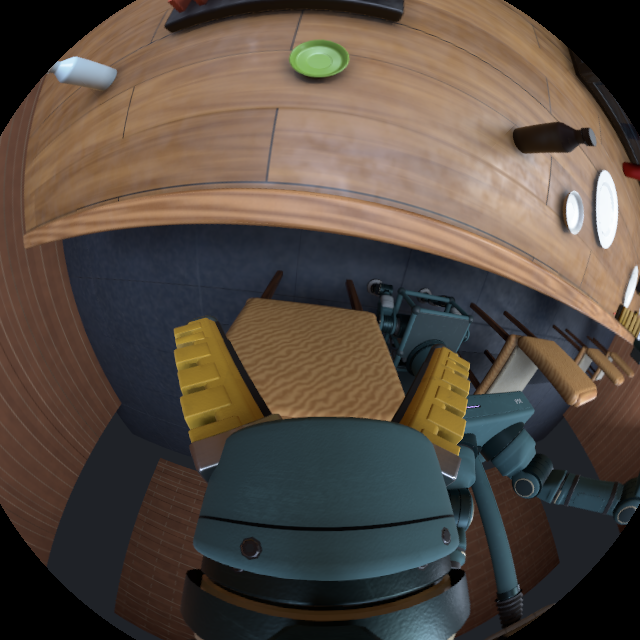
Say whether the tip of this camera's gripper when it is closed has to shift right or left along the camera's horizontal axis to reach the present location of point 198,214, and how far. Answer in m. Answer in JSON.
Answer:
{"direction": "left", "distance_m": 0.200}

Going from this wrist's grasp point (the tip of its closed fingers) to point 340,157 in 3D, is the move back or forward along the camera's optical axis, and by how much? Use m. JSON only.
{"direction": "forward", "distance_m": 0.152}

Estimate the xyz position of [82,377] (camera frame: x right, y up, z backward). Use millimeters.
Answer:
(-2588, -627, -1360)

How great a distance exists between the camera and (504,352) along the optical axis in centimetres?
87.2

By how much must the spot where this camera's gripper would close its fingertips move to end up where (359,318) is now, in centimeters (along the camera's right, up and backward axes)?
(11.8, 2.3, -55.9)

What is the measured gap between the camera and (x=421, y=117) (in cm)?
22.2

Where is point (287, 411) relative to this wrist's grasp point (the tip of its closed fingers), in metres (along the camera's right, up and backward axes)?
(-0.058, -0.137, -0.236)

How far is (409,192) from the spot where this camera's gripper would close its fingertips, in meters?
0.312

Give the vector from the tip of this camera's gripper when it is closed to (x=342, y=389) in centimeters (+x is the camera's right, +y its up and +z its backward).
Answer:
(4.0, -11.5, -29.6)

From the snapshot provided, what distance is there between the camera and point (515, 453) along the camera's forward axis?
1.183 ft

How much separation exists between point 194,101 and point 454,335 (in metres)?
1.047

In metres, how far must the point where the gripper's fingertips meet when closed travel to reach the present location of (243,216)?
0.282

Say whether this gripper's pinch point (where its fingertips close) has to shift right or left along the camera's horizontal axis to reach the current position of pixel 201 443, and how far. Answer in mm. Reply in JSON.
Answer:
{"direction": "left", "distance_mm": 34}

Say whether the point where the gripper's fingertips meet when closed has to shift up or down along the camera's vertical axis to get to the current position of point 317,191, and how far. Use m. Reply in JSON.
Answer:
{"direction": "up", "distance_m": 0.212}

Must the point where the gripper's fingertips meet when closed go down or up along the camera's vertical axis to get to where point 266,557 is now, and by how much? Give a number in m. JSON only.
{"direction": "down", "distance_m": 0.017}

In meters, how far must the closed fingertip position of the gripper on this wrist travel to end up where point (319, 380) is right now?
0.325

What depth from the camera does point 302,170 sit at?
28.0 centimetres

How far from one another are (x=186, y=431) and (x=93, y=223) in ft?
8.732

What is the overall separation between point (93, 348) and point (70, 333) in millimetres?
379

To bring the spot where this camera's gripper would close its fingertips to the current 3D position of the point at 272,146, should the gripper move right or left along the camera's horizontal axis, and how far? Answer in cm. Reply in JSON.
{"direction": "left", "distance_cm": 7.5}
